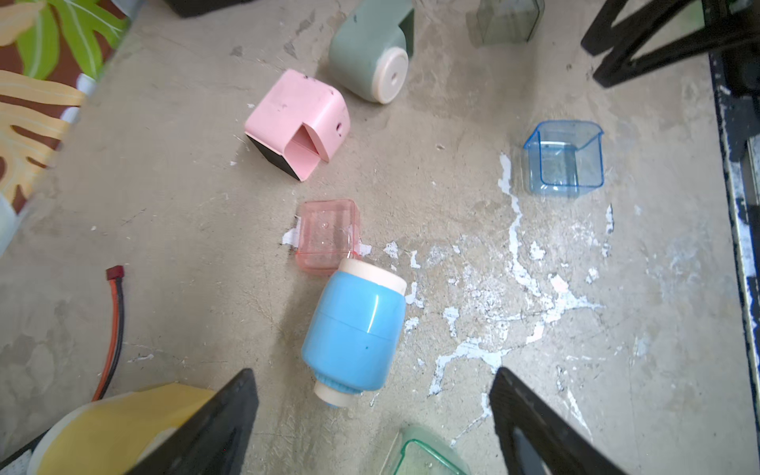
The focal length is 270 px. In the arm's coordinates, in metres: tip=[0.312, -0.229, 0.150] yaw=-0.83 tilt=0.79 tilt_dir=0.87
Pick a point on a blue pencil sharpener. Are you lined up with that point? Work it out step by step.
Blue pencil sharpener: at (353, 333)
Where the gripper would land if lowered vertically: (392, 360)
Offset right in the picture ≈ -0.020 m
Offset up in the picture ≈ 0.015 m
Picture right, in the arm's axes = (cos(yaw), sin(yaw)) = (cos(-0.83), sin(-0.83)) = (0.675, -0.738)
Picture up, in the arm's axes = (-sin(yaw), cos(yaw)) = (0.738, 0.675)
Move = offset right × picture right + offset up × picture up = -0.020 × (0.675, -0.738) + 0.015 × (0.738, 0.675) = (-0.002, 0.025) m
Target = tip + move = (0.312, -0.229) + (-0.002, 0.025) = (0.310, -0.204) m
Length of the move = √((-0.002)² + 0.025²) = 0.025 m
Lined up (within 0.02 m)? 0.025 ≥ 0.02, so no
